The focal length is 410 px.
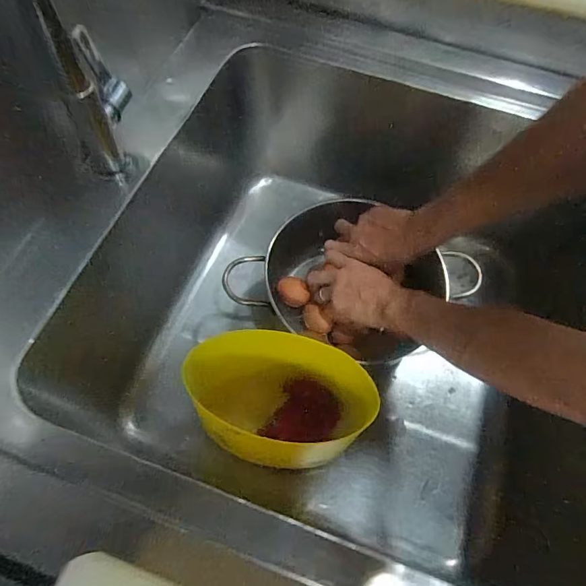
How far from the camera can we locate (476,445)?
22.45 inches

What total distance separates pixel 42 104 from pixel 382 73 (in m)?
0.384

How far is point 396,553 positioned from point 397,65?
0.595m

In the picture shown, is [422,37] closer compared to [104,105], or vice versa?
[104,105]

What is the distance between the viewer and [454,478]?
551 mm

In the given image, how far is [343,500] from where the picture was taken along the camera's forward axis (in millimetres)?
529

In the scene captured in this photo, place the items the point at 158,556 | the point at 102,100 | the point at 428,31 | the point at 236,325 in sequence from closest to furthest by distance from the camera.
the point at 158,556
the point at 102,100
the point at 428,31
the point at 236,325

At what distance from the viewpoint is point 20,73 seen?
1.116ft

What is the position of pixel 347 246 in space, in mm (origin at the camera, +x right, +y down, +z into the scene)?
(79, -66, 593)

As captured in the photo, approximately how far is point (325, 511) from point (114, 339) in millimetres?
356

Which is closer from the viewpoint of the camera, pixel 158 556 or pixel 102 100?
pixel 158 556

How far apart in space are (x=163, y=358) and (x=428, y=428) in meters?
0.392

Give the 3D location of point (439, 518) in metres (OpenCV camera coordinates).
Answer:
(0.185, 0.286, 0.522)

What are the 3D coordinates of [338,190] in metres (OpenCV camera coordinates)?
(0.082, -0.186, 0.747)

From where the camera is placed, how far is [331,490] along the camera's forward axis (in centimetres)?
53.6

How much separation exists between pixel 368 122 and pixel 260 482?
0.554 meters

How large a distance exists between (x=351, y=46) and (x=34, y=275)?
45.6cm

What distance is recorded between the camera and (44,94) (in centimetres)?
35.9

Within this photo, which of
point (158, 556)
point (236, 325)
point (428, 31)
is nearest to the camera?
point (158, 556)

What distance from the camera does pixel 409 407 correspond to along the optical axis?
59.9 centimetres

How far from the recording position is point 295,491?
0.526m

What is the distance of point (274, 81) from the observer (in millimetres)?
583

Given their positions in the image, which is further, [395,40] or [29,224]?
[395,40]
